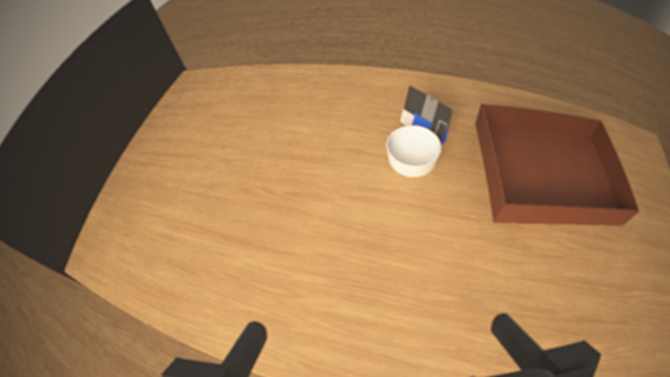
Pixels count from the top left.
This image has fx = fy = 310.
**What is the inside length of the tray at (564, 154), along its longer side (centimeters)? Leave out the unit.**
25

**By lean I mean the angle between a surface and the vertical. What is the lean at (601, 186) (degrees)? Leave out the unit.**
89

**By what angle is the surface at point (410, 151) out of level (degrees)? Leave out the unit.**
0

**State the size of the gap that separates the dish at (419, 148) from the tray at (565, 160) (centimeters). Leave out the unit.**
7

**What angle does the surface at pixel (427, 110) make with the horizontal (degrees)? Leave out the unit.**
74

